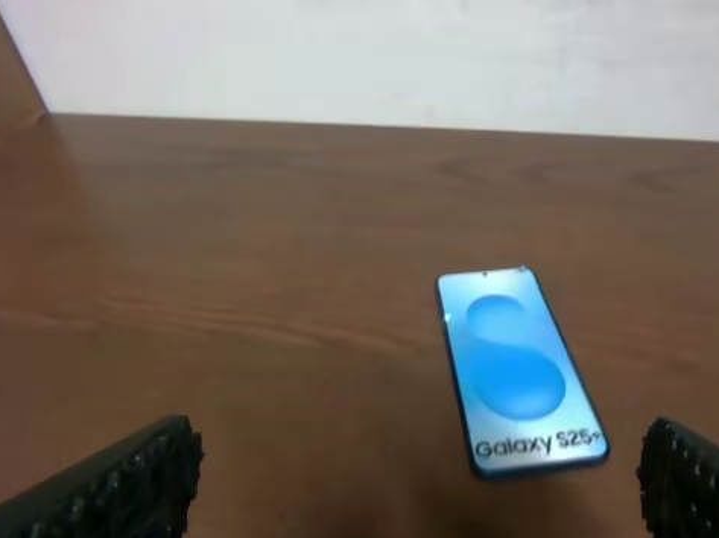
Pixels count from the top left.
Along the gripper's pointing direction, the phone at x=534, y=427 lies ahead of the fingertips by 133 mm.
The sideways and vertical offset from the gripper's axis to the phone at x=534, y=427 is 60 mm to the right and 123 mm down.
